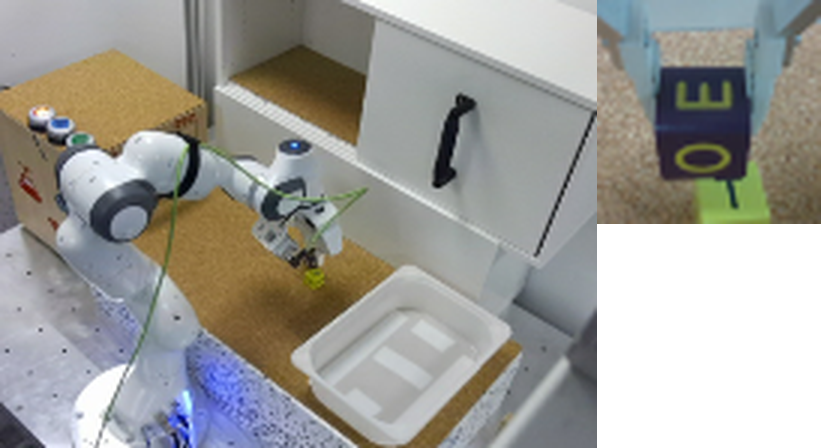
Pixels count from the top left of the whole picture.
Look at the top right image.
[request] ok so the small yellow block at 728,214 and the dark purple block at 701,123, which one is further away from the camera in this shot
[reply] the small yellow block
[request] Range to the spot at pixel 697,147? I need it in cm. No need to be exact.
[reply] 17 cm
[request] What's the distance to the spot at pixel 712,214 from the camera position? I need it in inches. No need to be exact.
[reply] 8 in
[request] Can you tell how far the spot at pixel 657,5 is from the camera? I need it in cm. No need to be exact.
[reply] 35 cm
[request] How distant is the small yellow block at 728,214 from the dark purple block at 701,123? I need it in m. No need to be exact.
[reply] 0.06 m
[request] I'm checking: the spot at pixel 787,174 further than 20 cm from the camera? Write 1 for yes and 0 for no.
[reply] 1
